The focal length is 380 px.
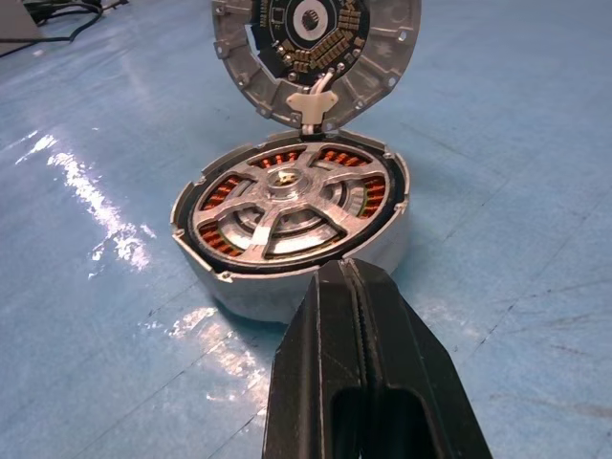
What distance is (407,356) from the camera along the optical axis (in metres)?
0.064

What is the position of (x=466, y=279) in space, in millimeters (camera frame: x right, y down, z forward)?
(64, 20, 145)

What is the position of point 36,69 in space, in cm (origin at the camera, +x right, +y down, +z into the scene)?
(-37.9, -23.0, 53.6)

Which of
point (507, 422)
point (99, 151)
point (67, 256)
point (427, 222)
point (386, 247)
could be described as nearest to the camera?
point (507, 422)

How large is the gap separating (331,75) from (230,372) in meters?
0.135

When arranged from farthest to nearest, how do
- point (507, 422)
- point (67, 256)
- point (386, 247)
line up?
point (67, 256), point (386, 247), point (507, 422)

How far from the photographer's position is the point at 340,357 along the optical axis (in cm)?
6.4

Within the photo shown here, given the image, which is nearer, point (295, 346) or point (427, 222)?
point (295, 346)

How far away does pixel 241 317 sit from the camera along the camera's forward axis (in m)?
0.155

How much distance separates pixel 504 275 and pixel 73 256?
0.214 m

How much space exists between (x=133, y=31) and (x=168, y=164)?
44.3cm

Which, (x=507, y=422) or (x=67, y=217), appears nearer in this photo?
(x=507, y=422)

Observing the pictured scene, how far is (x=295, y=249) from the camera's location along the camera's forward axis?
0.445ft

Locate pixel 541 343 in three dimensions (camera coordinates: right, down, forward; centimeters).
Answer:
(7.9, 3.8, 12.2)

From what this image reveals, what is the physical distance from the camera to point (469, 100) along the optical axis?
0.237 m

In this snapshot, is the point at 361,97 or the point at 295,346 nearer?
the point at 295,346

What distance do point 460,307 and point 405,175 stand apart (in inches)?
2.11

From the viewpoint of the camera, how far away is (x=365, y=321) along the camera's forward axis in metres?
0.071

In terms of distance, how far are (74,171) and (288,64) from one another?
199mm

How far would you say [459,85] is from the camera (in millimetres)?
254

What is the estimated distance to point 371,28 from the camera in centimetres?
16.0

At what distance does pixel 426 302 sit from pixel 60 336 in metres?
0.159

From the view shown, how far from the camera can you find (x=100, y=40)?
581 millimetres
